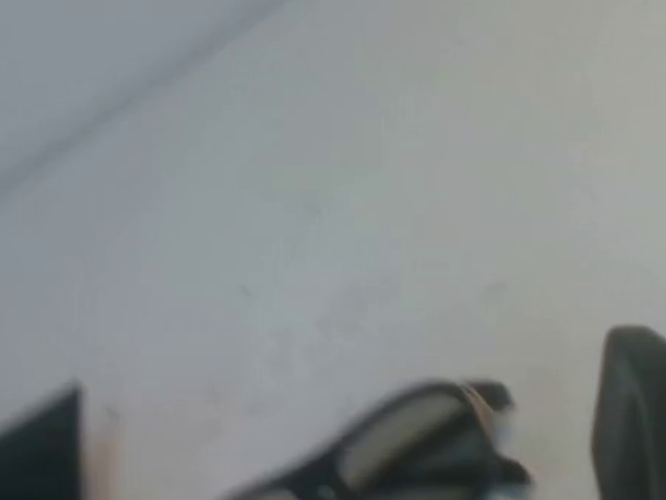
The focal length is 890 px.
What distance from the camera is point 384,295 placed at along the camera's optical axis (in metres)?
0.439

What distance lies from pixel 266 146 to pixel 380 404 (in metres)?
0.290

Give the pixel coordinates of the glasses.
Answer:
[368,481]

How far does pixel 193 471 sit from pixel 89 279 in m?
0.237

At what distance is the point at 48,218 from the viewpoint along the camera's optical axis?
742 mm

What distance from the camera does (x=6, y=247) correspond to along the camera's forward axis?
2.460ft

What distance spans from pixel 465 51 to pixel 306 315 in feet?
0.714

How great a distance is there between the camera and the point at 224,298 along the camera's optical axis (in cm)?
51.2

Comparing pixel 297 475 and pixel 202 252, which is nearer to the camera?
pixel 297 475

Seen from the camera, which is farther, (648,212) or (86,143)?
(86,143)

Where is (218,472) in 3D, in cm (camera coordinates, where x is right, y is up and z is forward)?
(-5.3, -10.3, 41.5)

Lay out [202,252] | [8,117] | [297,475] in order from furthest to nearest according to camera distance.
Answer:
[8,117], [202,252], [297,475]

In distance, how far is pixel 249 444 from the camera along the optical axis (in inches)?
16.41

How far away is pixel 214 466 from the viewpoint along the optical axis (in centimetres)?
42.0

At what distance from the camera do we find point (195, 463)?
1.404 feet

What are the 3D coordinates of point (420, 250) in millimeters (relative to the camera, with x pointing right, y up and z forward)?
(44, 0, 450)

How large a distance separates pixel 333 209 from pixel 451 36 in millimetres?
160

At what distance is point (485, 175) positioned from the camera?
1.526ft
